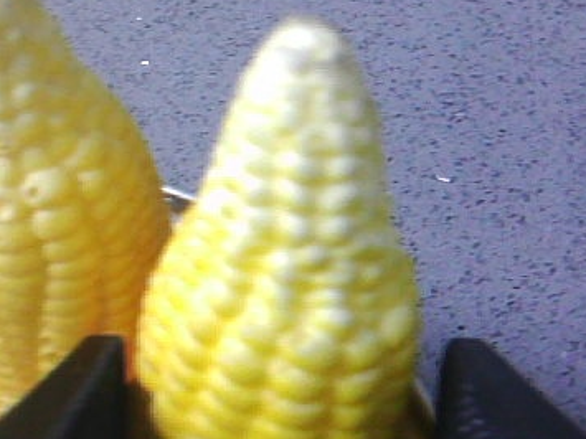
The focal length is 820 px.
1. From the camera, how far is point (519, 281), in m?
0.299
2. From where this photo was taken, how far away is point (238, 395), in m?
0.099
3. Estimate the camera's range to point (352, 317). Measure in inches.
3.8
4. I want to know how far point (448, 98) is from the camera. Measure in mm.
349
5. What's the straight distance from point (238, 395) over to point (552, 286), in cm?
22.0
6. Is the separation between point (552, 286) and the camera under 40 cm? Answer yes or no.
yes
